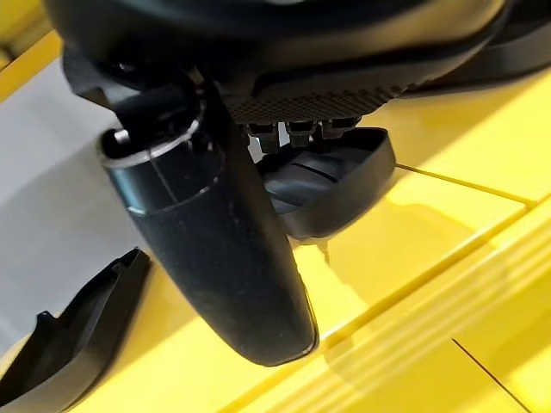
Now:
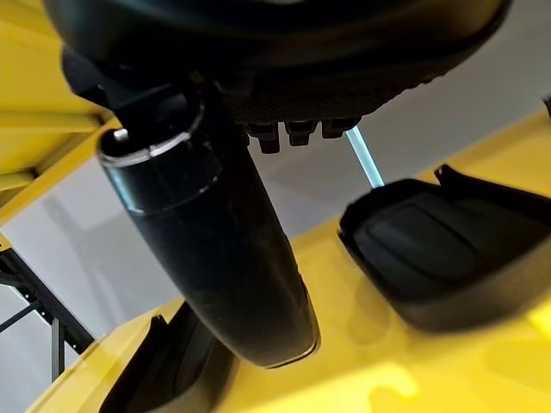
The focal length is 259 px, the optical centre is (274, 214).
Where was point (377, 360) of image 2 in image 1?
hidden
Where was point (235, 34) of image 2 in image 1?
on the gripper
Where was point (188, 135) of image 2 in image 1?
on the gripper
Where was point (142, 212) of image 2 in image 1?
on the gripper
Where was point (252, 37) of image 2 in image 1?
on the gripper
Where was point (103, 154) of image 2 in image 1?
on the gripper
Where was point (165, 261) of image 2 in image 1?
on the gripper
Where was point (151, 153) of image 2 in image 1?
on the gripper
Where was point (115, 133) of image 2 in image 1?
on the gripper
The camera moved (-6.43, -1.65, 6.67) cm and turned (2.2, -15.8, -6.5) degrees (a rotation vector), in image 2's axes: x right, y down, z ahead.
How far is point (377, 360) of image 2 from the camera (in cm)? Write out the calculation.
Match in image 1: hidden, so can't triangulate
Estimated depth ≈ 22.1 cm
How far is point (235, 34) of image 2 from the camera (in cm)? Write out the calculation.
Match in image 1: it moves with the camera, so can't triangulate
Estimated depth ≈ 4.6 cm
